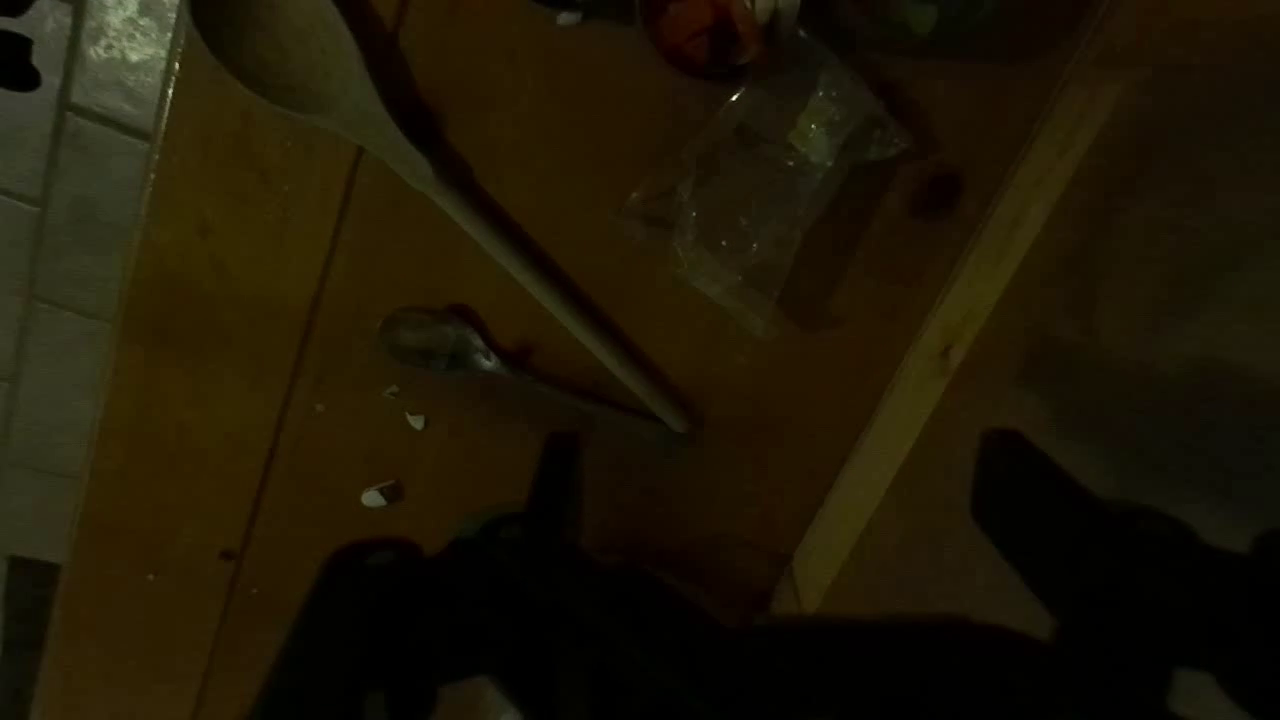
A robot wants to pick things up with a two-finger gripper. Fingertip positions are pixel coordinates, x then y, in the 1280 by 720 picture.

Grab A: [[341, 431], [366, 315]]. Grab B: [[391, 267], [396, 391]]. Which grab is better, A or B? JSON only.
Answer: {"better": "B", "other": "slips"}

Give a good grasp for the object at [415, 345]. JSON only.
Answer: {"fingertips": [[435, 385], [457, 291]]}

